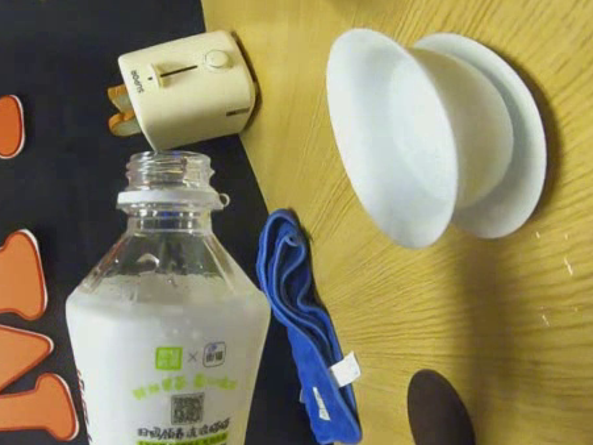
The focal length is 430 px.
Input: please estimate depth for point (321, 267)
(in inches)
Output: 18 inches
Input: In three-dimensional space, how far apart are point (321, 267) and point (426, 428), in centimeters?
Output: 24 centimeters
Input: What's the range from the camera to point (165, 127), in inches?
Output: 20 inches
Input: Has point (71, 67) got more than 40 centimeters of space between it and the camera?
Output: yes
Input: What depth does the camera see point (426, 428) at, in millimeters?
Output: 264 millimeters
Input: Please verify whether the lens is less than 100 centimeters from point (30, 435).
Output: yes
